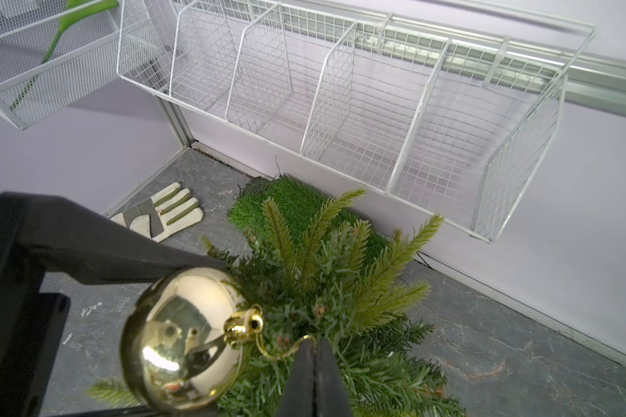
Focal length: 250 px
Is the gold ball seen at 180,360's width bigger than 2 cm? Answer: Yes
